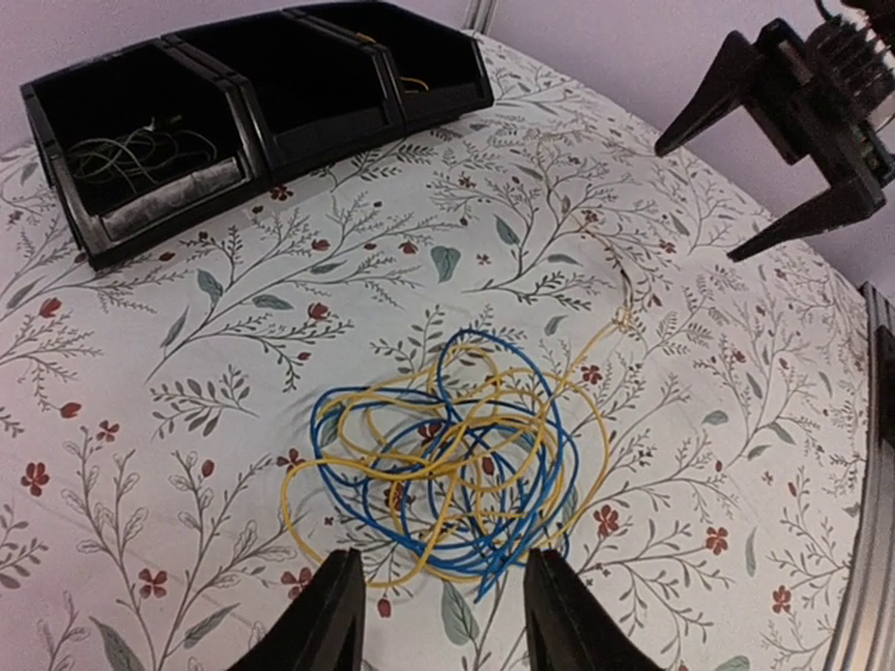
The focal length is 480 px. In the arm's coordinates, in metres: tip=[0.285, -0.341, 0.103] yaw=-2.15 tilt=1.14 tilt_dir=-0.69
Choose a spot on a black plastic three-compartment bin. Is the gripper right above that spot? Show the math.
Black plastic three-compartment bin: pixel (160, 133)
Where the gripper would land: (385, 609)
Offset right in the image ≈ -0.217 m
Offset up in the image ≈ 0.306 m
Image right, in the arm's axes = (cos(yaw), sin(yaw)) = (cos(-2.15), sin(-2.15)) = (-0.547, -0.837)
Image up, in the arm's axes = (-sin(yaw), cos(yaw)) = (0.837, -0.547)
Move = offset right * image right + offset up * image up = -0.217 * (-0.547, -0.837) + 0.306 * (0.837, -0.547) = (0.375, 0.014) m
New position = tip + move = (0.285, -0.341) + (0.375, 0.014) = (0.660, -0.327) m
Distance to move = sqrt(0.375^2 + 0.014^2) = 0.375 m
Lined up (within 0.02 m)? 0.375 >= 0.02, so no
